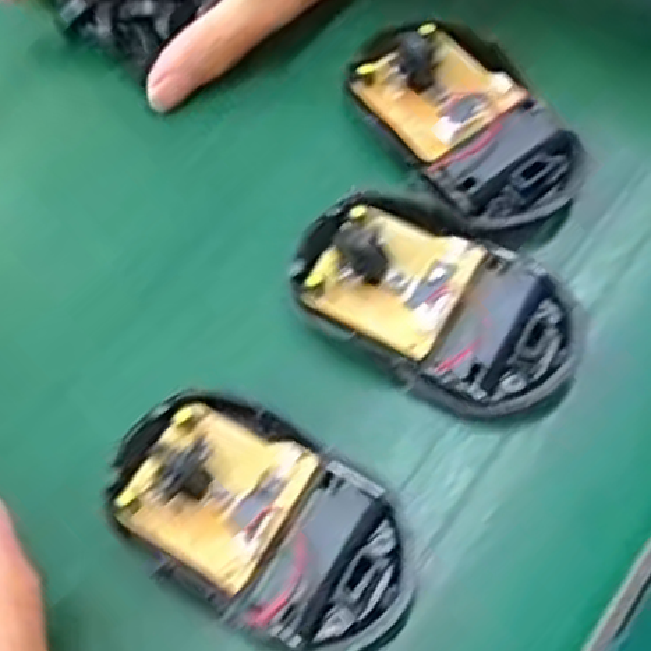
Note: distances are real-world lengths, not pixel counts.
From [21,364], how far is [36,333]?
1.3cm

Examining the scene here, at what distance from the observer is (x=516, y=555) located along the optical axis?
0.33 metres

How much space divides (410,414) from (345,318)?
0.04m

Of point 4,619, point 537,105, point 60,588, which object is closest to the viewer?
point 4,619

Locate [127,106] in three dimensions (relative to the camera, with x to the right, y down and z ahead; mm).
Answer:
(-77, -86, 400)

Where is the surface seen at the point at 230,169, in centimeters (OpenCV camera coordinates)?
(-3.5, -5.8, 38.0)

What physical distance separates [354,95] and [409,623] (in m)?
0.18

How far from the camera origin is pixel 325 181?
369 mm

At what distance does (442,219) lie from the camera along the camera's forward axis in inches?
13.76

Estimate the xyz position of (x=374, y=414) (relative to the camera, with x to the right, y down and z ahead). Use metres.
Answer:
(0.016, 0.029, 0.337)

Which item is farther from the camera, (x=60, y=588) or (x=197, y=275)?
(x=197, y=275)

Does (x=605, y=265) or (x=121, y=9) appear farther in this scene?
(x=121, y=9)

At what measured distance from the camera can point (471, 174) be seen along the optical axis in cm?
35.2

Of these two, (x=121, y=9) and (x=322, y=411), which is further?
(x=121, y=9)

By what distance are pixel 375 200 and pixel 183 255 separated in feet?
0.24

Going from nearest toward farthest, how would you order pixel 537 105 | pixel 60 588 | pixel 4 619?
1. pixel 4 619
2. pixel 60 588
3. pixel 537 105

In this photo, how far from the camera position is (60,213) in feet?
1.29

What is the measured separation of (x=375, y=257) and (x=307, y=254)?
26mm

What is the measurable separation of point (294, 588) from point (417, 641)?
4.5 centimetres

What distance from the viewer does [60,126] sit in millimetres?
410

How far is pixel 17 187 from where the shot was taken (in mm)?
405

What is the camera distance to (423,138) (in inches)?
14.36

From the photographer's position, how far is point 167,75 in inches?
14.92
